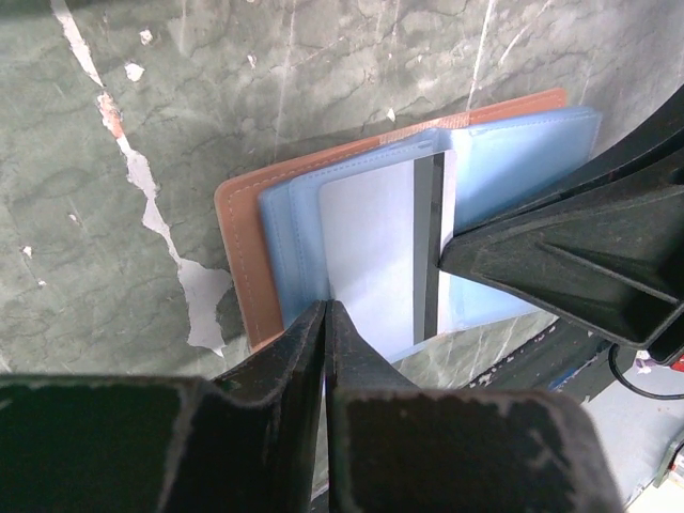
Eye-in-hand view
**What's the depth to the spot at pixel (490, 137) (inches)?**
Roughly 6.1 inches.

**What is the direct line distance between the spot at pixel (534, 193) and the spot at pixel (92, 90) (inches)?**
Roughly 5.8 inches.

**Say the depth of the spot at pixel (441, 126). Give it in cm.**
Roughly 15.9 centimetres.

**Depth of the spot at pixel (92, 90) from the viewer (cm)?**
Roughly 9.9 centimetres.

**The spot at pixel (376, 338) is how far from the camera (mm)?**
Roughly 169 millimetres.

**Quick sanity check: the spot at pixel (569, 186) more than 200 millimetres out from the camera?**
No.

